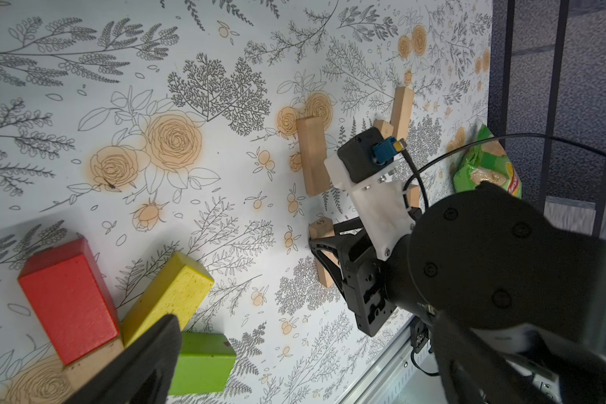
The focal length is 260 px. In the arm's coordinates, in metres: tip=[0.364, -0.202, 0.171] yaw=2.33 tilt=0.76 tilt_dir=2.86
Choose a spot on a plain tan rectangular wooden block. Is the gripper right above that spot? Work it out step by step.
Plain tan rectangular wooden block: at (312, 146)
Spot straight below the gripper: (185, 228)
Offset right in the picture ≈ 0.119 m
Offset up in the picture ≈ 0.061 m
Picture right, in the arm's axes = (cos(yaw), sin(yaw)) = (cos(2.33), sin(2.33)) = (-0.688, 0.725)
Picture up, in the arm's axes = (-sin(yaw), cos(yaw)) = (-0.725, -0.688)
Move = offset right × picture right + offset up × picture up = 0.119 × (-0.688, 0.725) + 0.061 × (-0.725, -0.688) = (-0.126, 0.044) m
Target = tip + move = (0.364, -0.202) + (-0.126, 0.044) = (0.238, -0.158) m
Distance to move = √((-0.126)² + 0.044²) = 0.133 m
Lined up (within 0.02 m)? 0.133 ≥ 0.02, so no
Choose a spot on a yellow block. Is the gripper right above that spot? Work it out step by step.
Yellow block: at (179, 288)
Spot straight below the gripper: (185, 228)
Offset right in the picture ≈ -0.014 m
Offset up in the picture ≈ -0.032 m
Picture right, in the arm's axes = (cos(yaw), sin(yaw)) = (cos(2.33), sin(2.33)) = (-0.688, 0.725)
Picture up, in the arm's axes = (-sin(yaw), cos(yaw)) = (-0.725, -0.688)
Move = offset right × picture right + offset up × picture up = -0.014 × (-0.688, 0.725) + (-0.032) × (-0.725, -0.688) = (0.033, 0.012) m
Target = tip + move = (0.364, -0.202) + (0.033, 0.012) = (0.397, -0.190) m
Distance to move = √(0.033² + 0.012²) = 0.035 m
Lined up (within 0.02 m)? 0.035 ≥ 0.02, so no
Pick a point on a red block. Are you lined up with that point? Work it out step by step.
Red block: at (60, 279)
Spot straight below the gripper: (185, 228)
Offset right in the picture ≈ -0.075 m
Offset up in the picture ≈ -0.008 m
Picture right, in the arm's axes = (cos(yaw), sin(yaw)) = (cos(2.33), sin(2.33)) = (-0.688, 0.725)
Picture up, in the arm's axes = (-sin(yaw), cos(yaw)) = (-0.725, -0.688)
Move = offset right × picture right + offset up × picture up = -0.075 × (-0.688, 0.725) + (-0.008) × (-0.725, -0.688) = (0.057, -0.049) m
Target = tip + move = (0.364, -0.202) + (0.057, -0.049) = (0.421, -0.251) m
Distance to move = √(0.057² + (-0.049)²) = 0.075 m
Lined up (within 0.02 m)? 0.075 ≥ 0.02, so no
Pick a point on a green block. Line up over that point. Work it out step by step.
Green block: at (207, 358)
Spot straight below the gripper: (185, 228)
Offset right in the picture ≈ 0.004 m
Offset up in the picture ≈ -0.095 m
Picture right, in the arm's axes = (cos(yaw), sin(yaw)) = (cos(2.33), sin(2.33)) = (-0.688, 0.725)
Picture up, in the arm's axes = (-sin(yaw), cos(yaw)) = (-0.725, -0.688)
Move = offset right × picture right + offset up × picture up = 0.004 × (-0.688, 0.725) + (-0.095) × (-0.725, -0.688) = (0.066, 0.068) m
Target = tip + move = (0.364, -0.202) + (0.066, 0.068) = (0.430, -0.134) m
Distance to move = √(0.066² + 0.068²) = 0.095 m
Lined up to begin with (within 0.02 m)? 0.095 ≥ 0.02, so no
